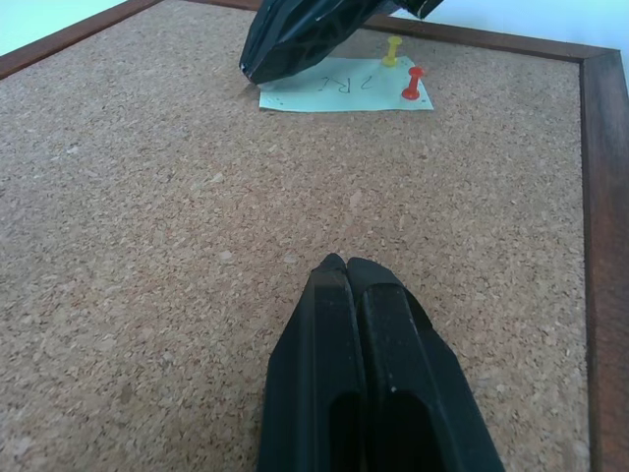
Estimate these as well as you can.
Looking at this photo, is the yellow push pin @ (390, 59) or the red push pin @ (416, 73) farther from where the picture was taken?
The yellow push pin is the farther one.
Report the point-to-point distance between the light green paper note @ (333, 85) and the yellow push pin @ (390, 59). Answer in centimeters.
3.7 cm or so.
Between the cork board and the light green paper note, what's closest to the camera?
The cork board, it seems.
